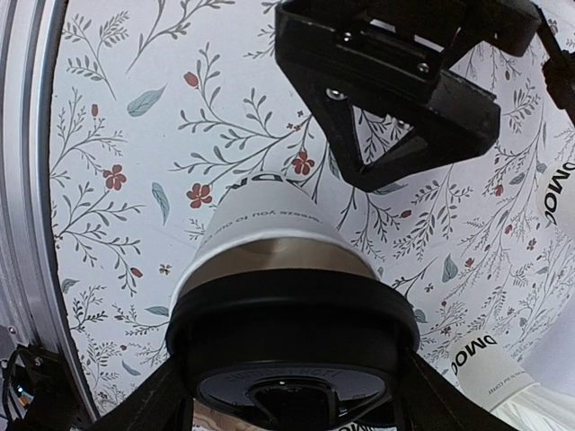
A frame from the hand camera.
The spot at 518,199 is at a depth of 24 centimetres.
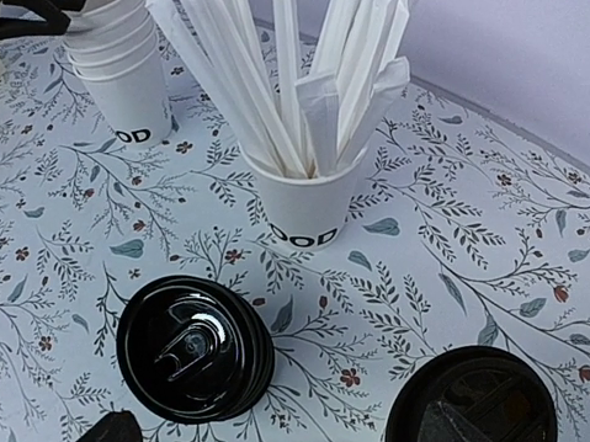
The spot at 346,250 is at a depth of 35 centimetres.
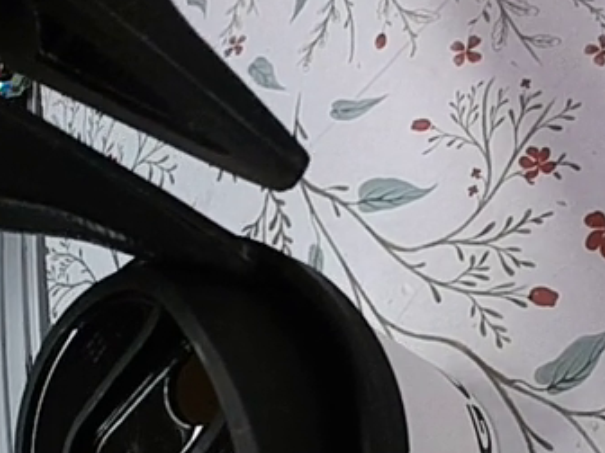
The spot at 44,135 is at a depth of 8 centimetres.
